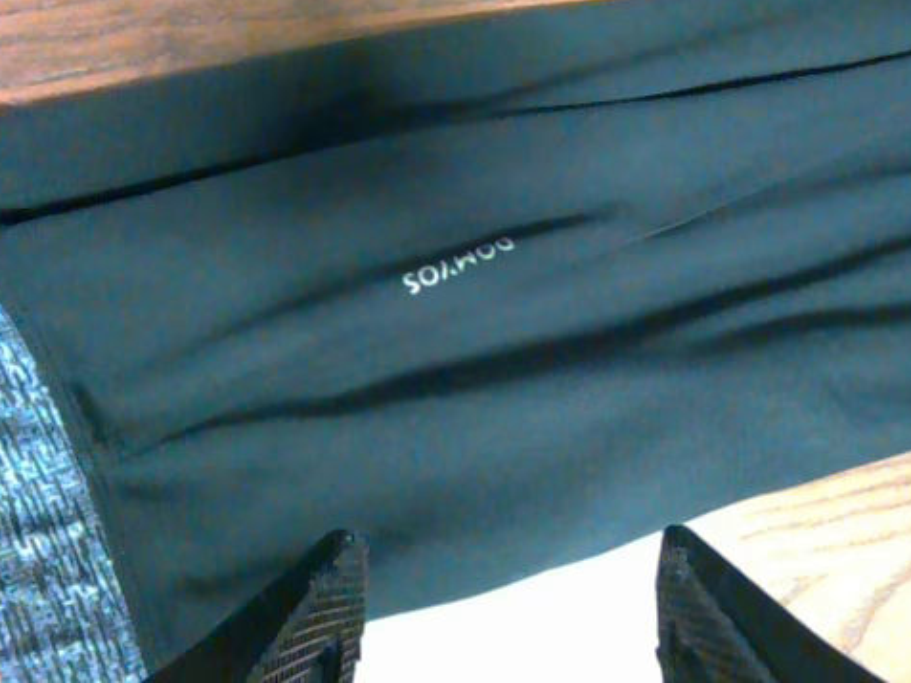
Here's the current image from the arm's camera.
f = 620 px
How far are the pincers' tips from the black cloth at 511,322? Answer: 13.3 centimetres
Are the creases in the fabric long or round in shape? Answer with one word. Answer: Long
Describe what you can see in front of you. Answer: A dark, wrinkled piece of fabric with a small pale logo lies across most of the view. Wood-grained surface shows above it and at the lower right, with a very bright white area below and a grey-blue textured material at the left. Two dark ridged gripper fingers reach in from the bottom edge.
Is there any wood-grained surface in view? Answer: Yes, there is.
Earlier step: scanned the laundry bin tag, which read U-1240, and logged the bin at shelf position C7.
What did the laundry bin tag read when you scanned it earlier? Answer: The laundry bin tag read U-1240.
